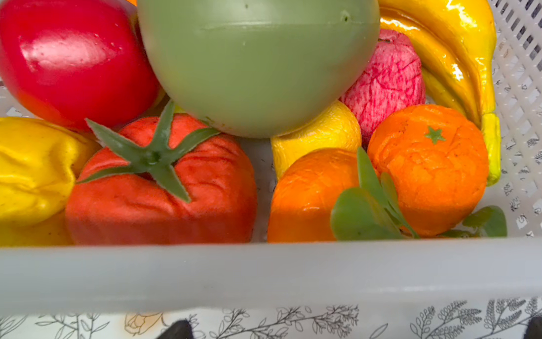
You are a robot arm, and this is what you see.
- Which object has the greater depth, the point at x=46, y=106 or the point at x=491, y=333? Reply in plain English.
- The point at x=46, y=106, I'd say.
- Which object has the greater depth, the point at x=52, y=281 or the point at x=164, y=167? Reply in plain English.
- The point at x=164, y=167, I'd say.
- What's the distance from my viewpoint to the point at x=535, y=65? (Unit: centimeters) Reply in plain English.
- The camera is 15.7 cm from the point at x=535, y=65.
